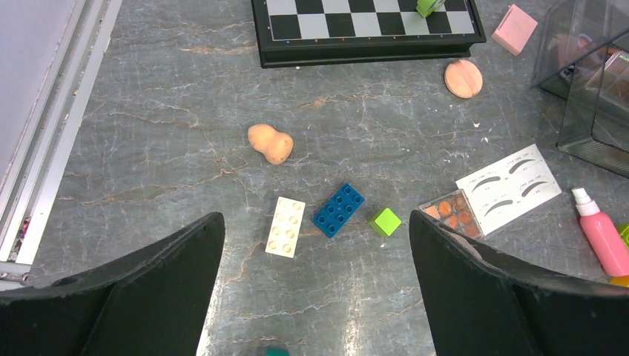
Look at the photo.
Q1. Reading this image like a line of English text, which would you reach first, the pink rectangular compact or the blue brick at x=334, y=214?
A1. the blue brick

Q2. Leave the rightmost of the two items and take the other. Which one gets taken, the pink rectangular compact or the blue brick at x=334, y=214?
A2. the blue brick

